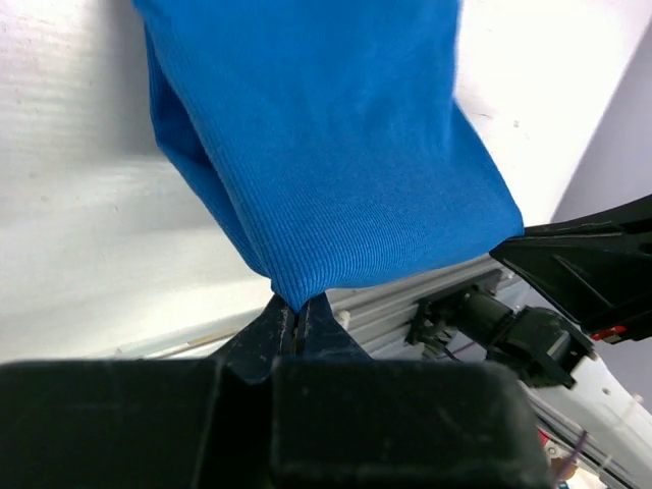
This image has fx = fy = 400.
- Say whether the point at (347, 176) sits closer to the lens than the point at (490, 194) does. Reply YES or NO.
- YES
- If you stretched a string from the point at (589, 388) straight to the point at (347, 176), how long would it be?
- 42.2 cm
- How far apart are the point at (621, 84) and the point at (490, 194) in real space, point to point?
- 55.1 cm
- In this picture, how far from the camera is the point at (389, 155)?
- 18.6 cm
